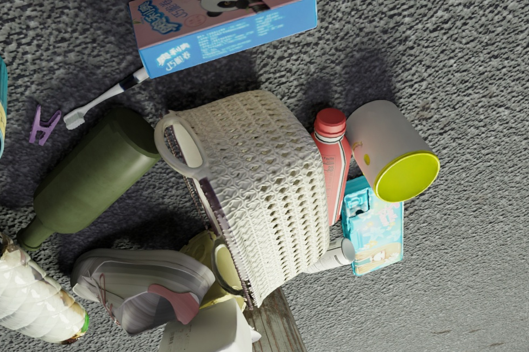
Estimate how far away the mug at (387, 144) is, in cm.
61.9
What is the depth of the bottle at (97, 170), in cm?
55.6
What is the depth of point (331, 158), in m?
0.61
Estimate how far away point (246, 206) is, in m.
0.49
